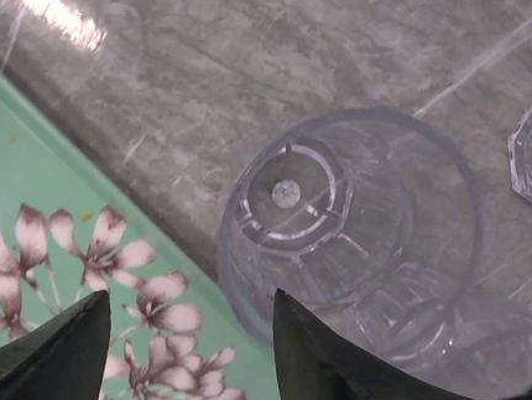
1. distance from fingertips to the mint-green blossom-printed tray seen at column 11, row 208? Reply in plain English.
About 11.5 centimetres straight-line.
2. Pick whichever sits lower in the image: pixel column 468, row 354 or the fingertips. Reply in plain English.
Pixel column 468, row 354 is lower in the image.
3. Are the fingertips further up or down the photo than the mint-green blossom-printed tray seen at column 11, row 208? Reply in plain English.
The fingertips are further down in the photo.
